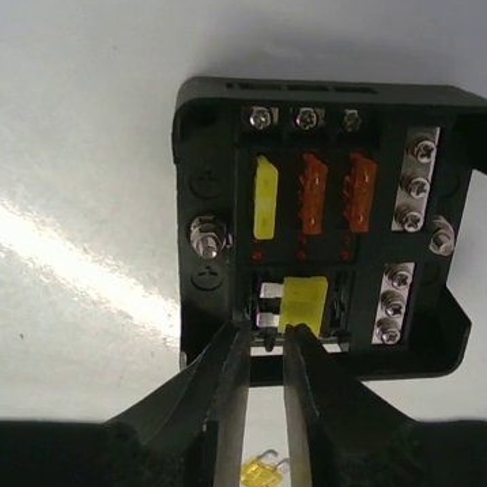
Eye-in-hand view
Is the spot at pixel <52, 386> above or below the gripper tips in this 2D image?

below

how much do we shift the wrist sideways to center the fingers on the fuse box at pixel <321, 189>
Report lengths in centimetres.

right: 1.7 cm

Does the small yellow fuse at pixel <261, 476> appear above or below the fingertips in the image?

below

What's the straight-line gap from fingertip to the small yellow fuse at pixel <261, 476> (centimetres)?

10.5 cm

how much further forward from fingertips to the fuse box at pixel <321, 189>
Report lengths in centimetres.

2.0 cm

